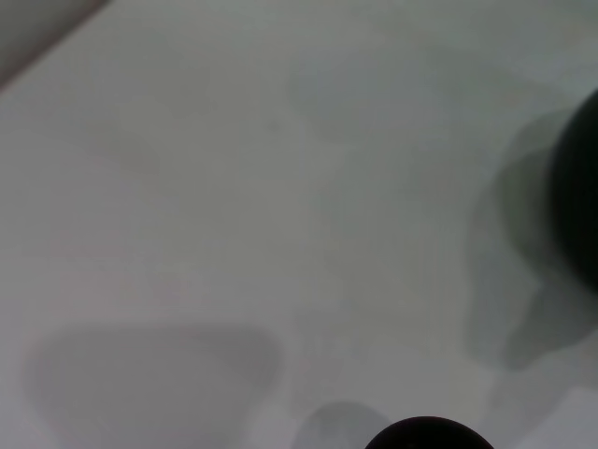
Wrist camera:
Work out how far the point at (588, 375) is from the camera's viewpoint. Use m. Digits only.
0.261
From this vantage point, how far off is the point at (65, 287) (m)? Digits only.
0.257
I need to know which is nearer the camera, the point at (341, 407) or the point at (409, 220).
point at (341, 407)
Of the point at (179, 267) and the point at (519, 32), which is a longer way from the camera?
point at (519, 32)
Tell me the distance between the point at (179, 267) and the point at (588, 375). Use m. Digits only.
0.193
